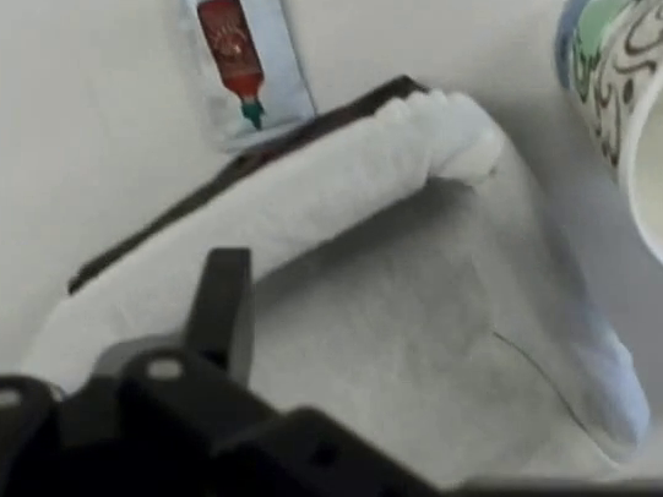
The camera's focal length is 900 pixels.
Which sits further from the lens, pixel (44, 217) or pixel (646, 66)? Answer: pixel (44, 217)
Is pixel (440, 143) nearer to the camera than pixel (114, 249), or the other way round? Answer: pixel (440, 143)
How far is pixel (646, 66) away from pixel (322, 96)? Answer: around 130 mm
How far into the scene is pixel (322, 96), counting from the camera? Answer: around 330 mm
